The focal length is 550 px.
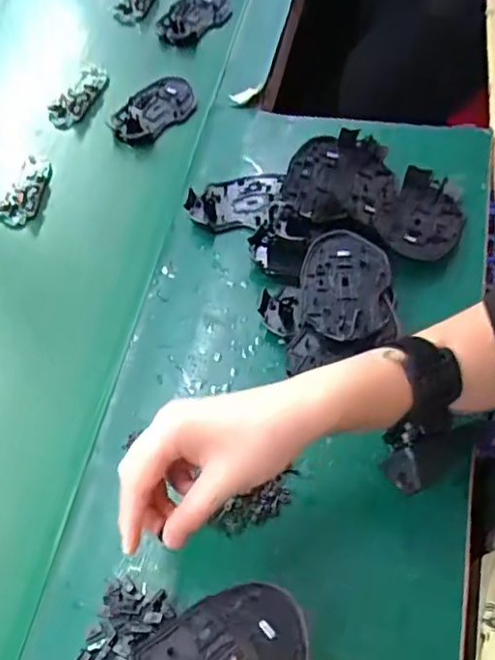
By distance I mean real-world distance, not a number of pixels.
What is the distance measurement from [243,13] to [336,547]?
698 mm

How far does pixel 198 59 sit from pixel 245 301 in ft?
1.341

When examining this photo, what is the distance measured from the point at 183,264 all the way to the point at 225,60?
35.5cm

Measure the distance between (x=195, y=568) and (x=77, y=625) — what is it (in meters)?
0.095

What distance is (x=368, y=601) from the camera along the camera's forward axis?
0.368 meters

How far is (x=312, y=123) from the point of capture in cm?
65.5

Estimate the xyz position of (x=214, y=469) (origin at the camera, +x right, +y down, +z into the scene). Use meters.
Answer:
(-0.019, 0.083, 0.313)

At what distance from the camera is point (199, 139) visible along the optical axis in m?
0.660

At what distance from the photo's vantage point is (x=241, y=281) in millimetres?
541

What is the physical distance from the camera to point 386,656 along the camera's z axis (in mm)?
350

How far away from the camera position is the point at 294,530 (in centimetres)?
39.3

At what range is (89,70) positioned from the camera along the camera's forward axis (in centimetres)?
76.8

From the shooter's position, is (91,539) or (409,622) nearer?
(409,622)

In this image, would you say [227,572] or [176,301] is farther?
[176,301]

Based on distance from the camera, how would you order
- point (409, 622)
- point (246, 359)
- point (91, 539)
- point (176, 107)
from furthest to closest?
point (176, 107), point (246, 359), point (91, 539), point (409, 622)

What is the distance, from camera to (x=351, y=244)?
535 millimetres

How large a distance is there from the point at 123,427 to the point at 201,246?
20.8 centimetres

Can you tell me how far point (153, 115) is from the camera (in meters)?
0.701

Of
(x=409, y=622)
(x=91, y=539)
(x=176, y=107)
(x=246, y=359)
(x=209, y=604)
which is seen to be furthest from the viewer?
(x=176, y=107)

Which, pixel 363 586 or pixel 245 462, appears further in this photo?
pixel 363 586

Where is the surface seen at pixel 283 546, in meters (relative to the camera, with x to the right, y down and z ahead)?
(0.027, 0.163, 0.388)

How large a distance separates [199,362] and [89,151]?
0.323 metres

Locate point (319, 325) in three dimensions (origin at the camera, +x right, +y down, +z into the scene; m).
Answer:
(0.061, 0.002, 0.484)
